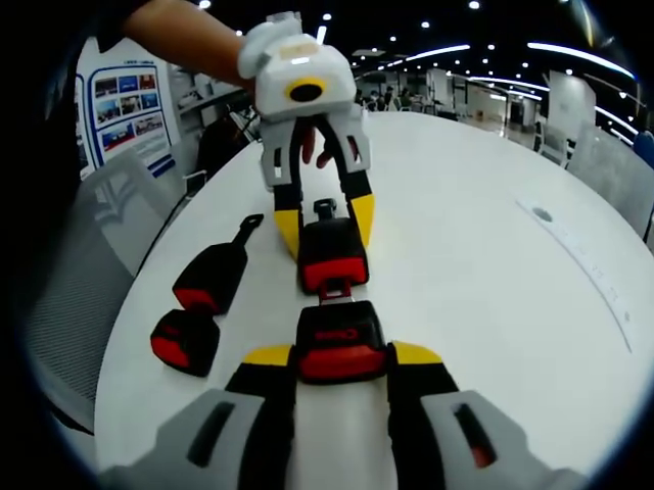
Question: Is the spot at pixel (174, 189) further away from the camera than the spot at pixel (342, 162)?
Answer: Yes.

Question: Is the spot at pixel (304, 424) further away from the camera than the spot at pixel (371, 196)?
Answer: No.

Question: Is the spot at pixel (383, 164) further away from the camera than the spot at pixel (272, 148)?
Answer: Yes.

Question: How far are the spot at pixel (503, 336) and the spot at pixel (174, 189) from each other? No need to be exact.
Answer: Approximately 224 centimeters.

